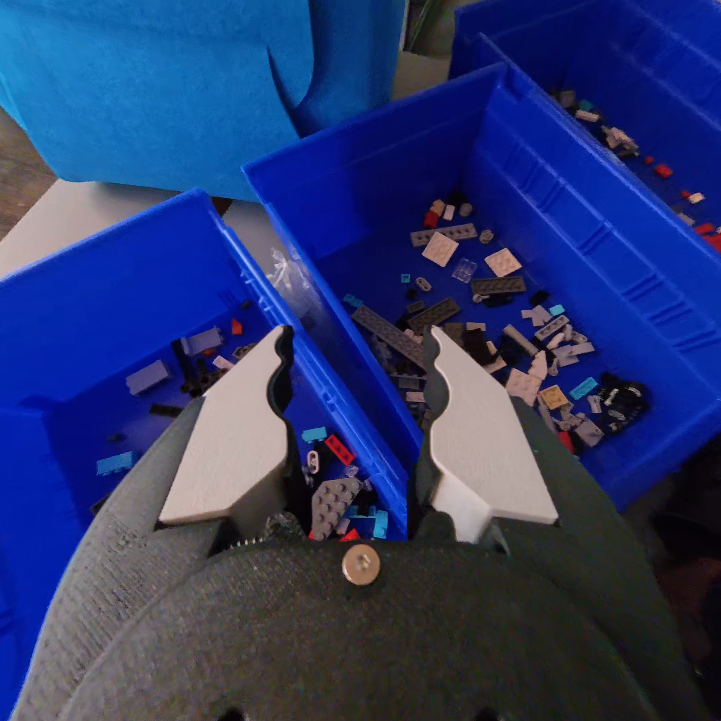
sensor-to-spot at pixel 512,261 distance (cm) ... 28.3
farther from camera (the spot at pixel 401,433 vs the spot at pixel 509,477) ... spot at pixel 401,433
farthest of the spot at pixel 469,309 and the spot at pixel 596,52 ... spot at pixel 596,52
